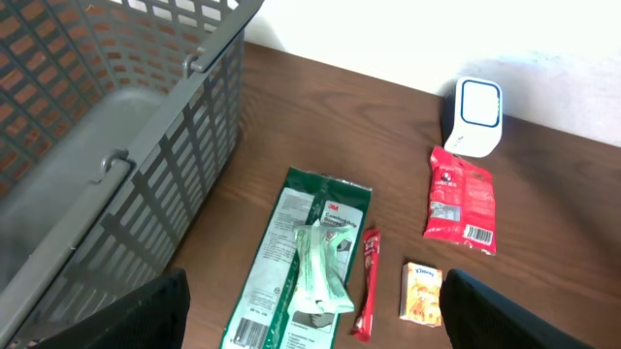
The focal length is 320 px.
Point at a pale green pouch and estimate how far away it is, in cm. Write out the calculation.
Pixel: (320, 294)
Endpoints: (322, 314), (325, 226)
Span in the image = √((325 − 322)² + (314 − 226)²) = 88 px
True span ≈ 11.1 cm
Distance from the camera = focal length × true span / span in the image = 320 × 11.1 / 88 = 40.4 cm
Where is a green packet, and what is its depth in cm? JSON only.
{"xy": [266, 326], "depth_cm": 39.4}
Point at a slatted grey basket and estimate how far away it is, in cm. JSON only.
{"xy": [121, 67], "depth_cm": 49.9}
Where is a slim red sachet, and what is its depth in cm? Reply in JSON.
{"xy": [361, 331], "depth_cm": 40.0}
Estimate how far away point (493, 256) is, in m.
0.496
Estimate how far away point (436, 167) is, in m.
0.554
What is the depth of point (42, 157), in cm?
44.6
